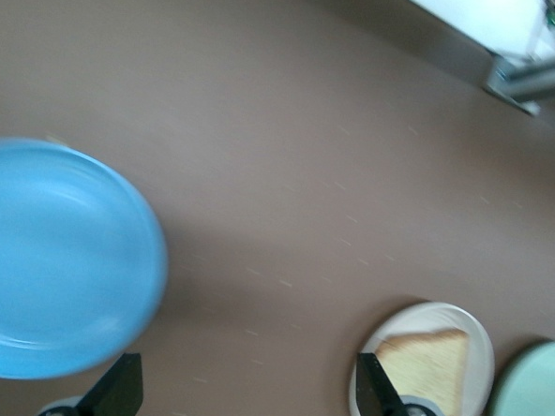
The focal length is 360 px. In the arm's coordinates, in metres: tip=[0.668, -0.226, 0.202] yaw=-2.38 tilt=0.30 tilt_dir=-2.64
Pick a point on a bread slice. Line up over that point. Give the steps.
Bread slice: pixel (423, 364)
Where the gripper would land: (202, 254)
Offset right in the image ≈ 0.256 m
Offset up in the image ≈ -0.157 m
Image right, in the arm's axes = (cos(yaw), sin(yaw)) = (cos(-2.38), sin(-2.38)) = (-0.724, -0.690)
Image up, in the arm's axes = (-sin(yaw), cos(yaw)) = (0.690, -0.724)
Move = offset right * image right + offset up * image up = 0.256 * (-0.724, -0.690) + (-0.157) * (0.690, -0.724) = (-0.294, -0.063) m
New position = tip + move = (0.668, -0.226) + (-0.294, -0.063) = (0.374, -0.289) m
Length of the move = sqrt((-0.294)^2 + (-0.063)^2) = 0.301 m
Lined up before moving (within 0.02 m)? 0.301 >= 0.02, so no
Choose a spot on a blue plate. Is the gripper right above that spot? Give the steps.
Blue plate: pixel (68, 261)
Where the gripper would land: (202, 254)
Offset right in the image ≈ -0.119 m
Offset up in the image ≈ 0.004 m
Image right, in the arm's axes = (cos(yaw), sin(yaw)) = (cos(-2.38), sin(-2.38)) = (-0.724, -0.690)
Image up, in the arm's axes = (-sin(yaw), cos(yaw)) = (0.690, -0.724)
Move = offset right * image right + offset up * image up = -0.119 * (-0.724, -0.690) + 0.004 * (0.690, -0.724) = (0.089, 0.079) m
New position = tip + move = (0.668, -0.226) + (0.089, 0.079) = (0.757, -0.147) m
Length of the move = sqrt(0.089^2 + 0.079^2) = 0.119 m
Lined up (within 0.02 m)? 0.119 >= 0.02, so no
